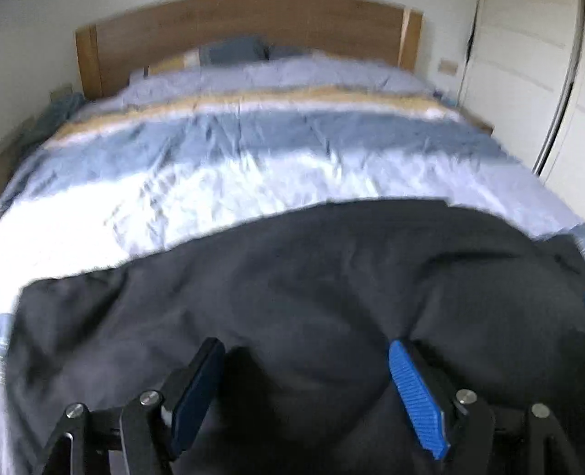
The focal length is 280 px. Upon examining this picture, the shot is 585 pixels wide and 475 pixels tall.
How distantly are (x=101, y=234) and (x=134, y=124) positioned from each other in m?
0.548

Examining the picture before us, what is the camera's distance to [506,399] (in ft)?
0.269

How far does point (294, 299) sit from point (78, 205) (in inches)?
20.91

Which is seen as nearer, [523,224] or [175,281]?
[175,281]

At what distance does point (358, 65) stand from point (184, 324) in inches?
51.78

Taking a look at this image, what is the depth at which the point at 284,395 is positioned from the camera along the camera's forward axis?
0.103m

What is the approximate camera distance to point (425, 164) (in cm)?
56.8

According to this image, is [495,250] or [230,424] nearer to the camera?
[230,424]

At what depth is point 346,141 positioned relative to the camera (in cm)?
62.1

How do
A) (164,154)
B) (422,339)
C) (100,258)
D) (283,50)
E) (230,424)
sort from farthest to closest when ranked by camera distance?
(283,50) > (164,154) > (100,258) > (422,339) > (230,424)

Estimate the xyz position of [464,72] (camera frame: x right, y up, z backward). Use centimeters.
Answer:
(118.0, 121.4, -147.1)

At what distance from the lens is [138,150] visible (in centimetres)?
58.8

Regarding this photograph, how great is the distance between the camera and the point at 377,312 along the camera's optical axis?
12.7cm

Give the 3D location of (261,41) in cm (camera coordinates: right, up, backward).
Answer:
(-16.8, 97.4, -114.4)

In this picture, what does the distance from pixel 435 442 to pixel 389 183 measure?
0.480 m

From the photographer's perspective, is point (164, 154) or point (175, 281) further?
point (164, 154)

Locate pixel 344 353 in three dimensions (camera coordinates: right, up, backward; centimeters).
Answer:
(2.3, -5.0, -11.4)

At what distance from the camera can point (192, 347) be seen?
12.2cm

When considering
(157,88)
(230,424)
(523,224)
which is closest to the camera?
(230,424)

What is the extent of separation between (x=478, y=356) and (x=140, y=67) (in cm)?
158.1

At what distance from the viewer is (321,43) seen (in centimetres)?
121.1

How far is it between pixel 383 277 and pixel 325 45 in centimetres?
150.1

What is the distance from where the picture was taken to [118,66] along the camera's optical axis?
1019 mm
